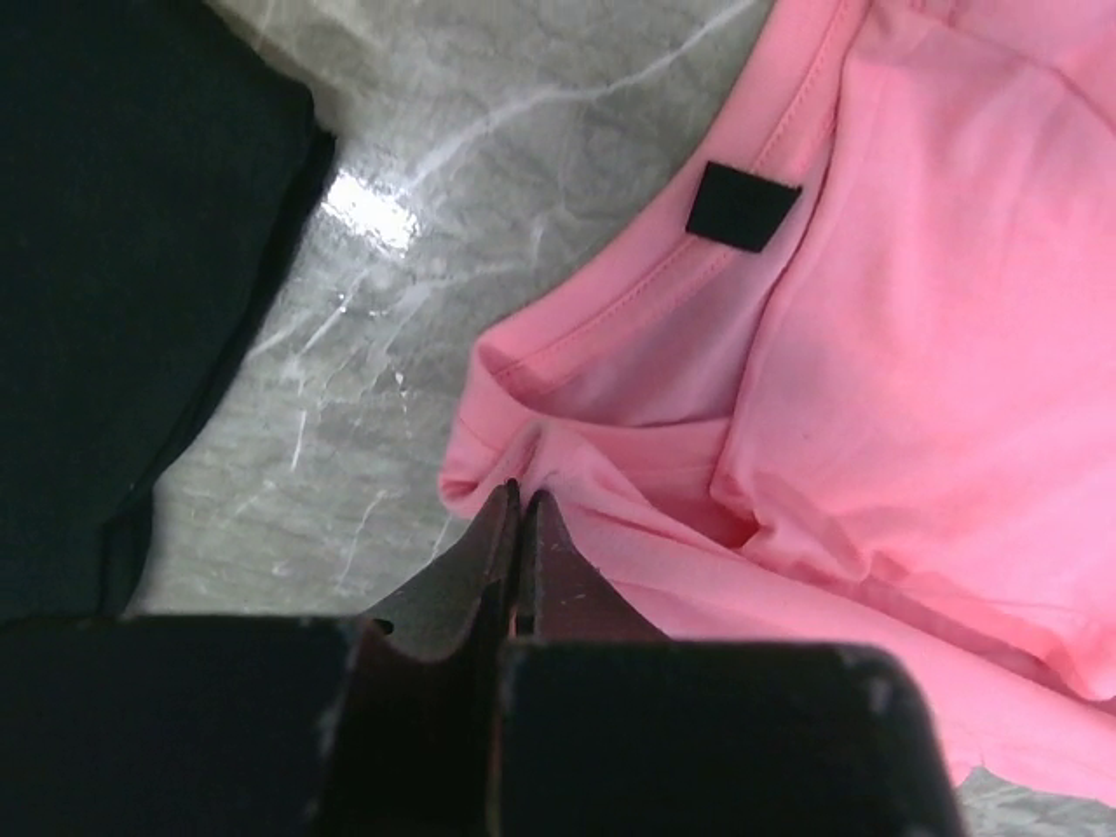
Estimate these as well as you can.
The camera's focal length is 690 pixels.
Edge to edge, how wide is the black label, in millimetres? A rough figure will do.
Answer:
21
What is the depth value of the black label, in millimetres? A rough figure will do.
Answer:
154
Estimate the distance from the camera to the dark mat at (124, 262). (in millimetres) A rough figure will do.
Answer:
135
